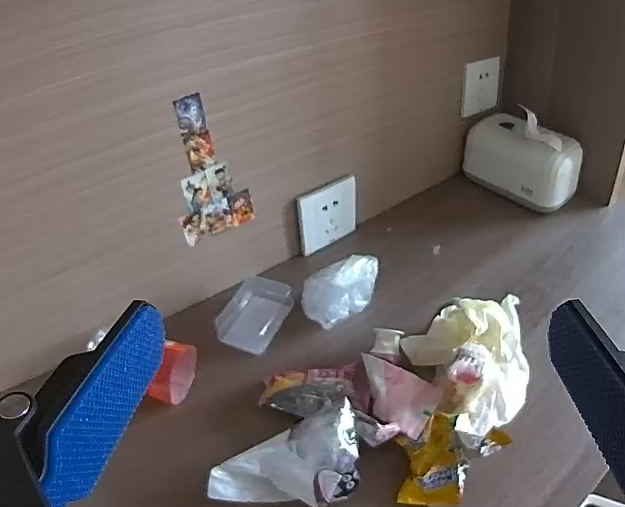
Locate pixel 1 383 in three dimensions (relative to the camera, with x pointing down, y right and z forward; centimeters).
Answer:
(16.1, -35.2, 44.6)

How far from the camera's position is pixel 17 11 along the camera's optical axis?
290 mm

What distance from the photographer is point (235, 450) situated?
405 mm

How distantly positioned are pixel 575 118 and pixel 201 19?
54.9cm

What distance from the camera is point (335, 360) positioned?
1.569 ft

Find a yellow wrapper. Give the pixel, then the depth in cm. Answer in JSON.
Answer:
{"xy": [432, 477], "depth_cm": 35.2}

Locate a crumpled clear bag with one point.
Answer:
[339,290]

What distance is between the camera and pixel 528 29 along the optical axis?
60.9 centimetres

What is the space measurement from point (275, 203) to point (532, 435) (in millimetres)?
372

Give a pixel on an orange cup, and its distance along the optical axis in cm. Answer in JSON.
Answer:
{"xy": [173, 372], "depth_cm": 42.7}

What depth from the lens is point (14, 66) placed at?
0.312 meters

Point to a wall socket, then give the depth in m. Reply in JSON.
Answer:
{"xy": [479, 87], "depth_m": 0.660}

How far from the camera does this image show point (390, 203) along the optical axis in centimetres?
67.2

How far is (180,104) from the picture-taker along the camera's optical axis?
422 mm

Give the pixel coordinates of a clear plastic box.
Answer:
[254, 314]

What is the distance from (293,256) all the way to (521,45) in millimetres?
471

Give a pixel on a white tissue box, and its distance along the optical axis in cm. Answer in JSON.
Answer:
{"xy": [520, 164], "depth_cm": 62.1}

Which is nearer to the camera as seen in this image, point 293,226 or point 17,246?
point 17,246

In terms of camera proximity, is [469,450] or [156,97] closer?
[469,450]

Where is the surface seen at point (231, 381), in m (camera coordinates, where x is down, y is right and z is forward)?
(0.131, -0.082, 0.466)

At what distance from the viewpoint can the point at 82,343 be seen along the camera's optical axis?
1.602ft

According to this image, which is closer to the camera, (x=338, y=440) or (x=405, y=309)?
(x=338, y=440)

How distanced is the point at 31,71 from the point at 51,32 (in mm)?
36
